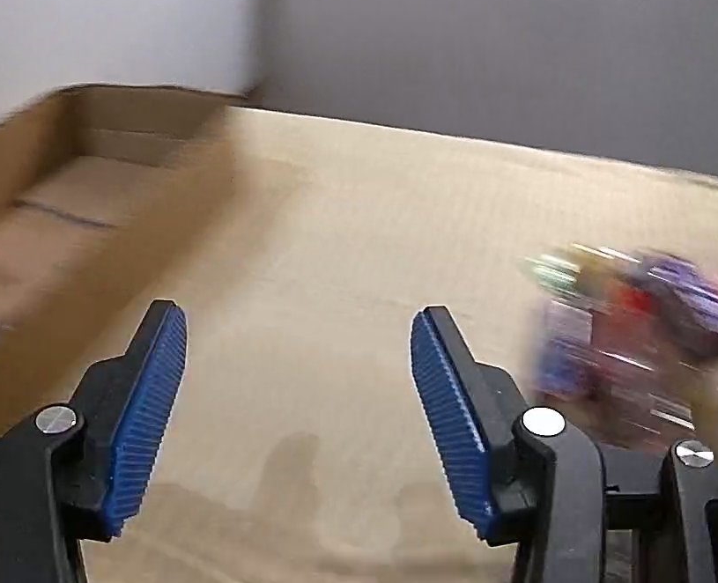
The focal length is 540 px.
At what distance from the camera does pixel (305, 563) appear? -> 17.4 cm from the camera.
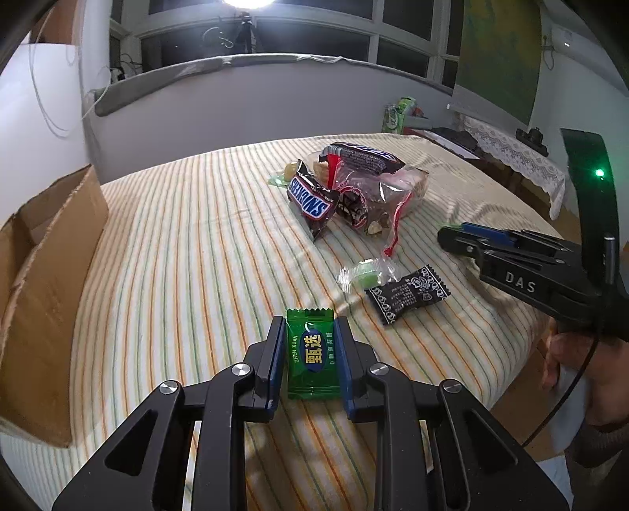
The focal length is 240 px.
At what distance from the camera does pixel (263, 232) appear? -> 18.2 cm from the camera.
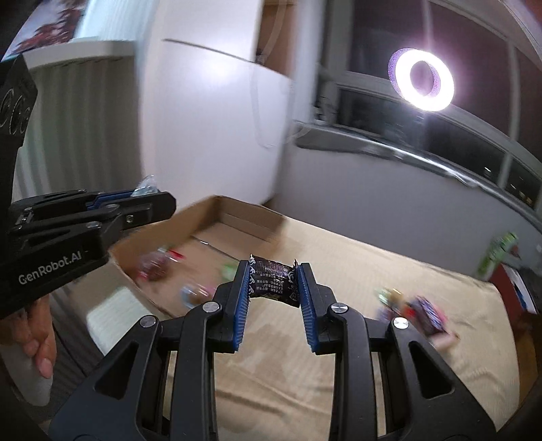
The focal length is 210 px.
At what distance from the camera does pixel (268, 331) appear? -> 22.5 cm from the camera.
